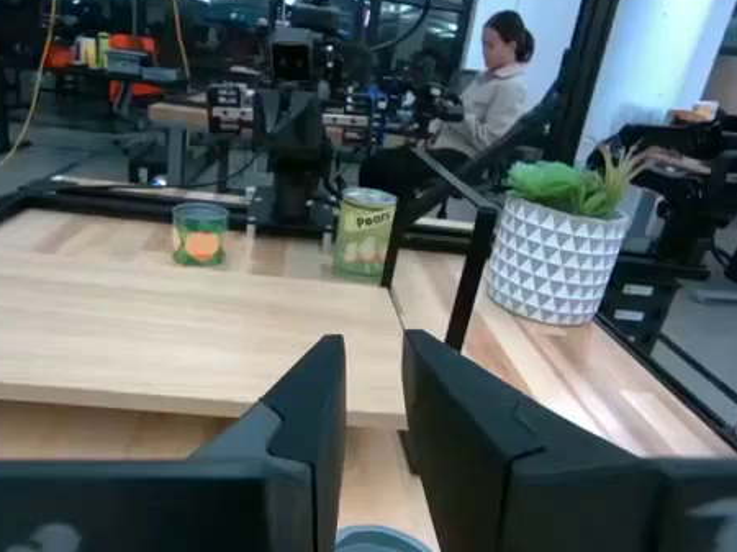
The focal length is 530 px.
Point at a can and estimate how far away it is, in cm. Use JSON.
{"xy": [367, 205], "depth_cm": 58.0}
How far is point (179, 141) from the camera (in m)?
1.959
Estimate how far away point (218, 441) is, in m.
0.063
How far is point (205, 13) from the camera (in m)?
3.378
